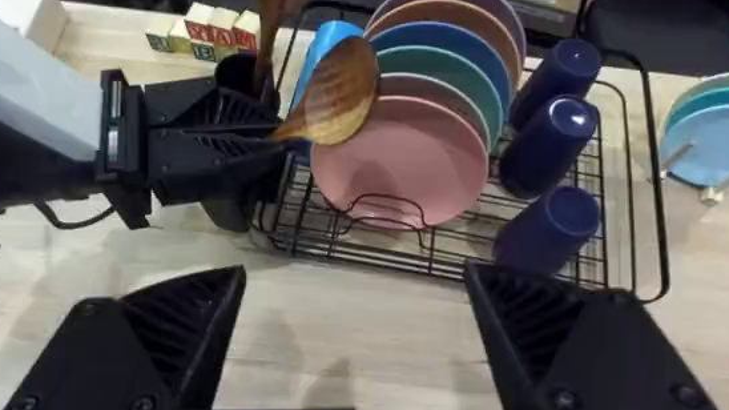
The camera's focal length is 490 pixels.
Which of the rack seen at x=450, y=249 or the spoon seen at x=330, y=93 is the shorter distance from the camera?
the spoon
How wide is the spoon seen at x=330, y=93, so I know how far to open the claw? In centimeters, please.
7.3 centimetres
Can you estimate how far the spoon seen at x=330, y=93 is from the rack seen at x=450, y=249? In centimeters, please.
27.8 centimetres
